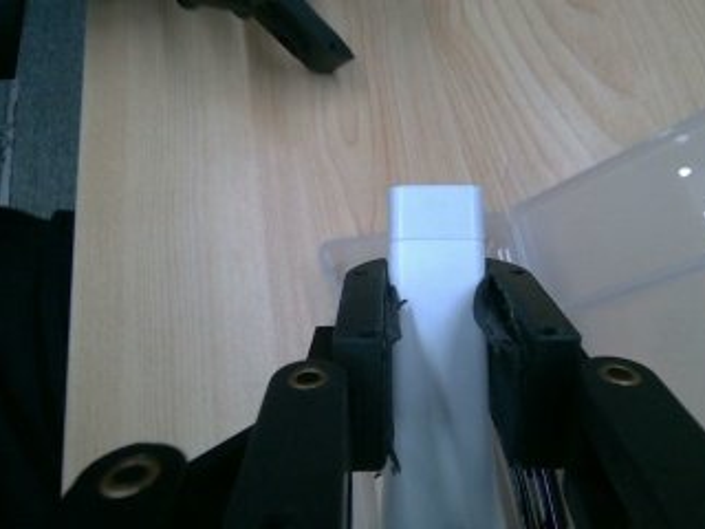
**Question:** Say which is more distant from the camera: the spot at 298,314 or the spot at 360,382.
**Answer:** the spot at 298,314

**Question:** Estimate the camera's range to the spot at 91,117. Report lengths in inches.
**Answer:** 9.4 inches

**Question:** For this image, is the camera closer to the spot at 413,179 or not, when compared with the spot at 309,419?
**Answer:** no

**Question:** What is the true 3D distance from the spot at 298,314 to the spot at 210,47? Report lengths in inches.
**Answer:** 5.8 inches

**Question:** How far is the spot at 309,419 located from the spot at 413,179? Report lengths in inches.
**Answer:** 6.2 inches

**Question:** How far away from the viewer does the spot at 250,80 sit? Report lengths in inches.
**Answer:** 9.3 inches

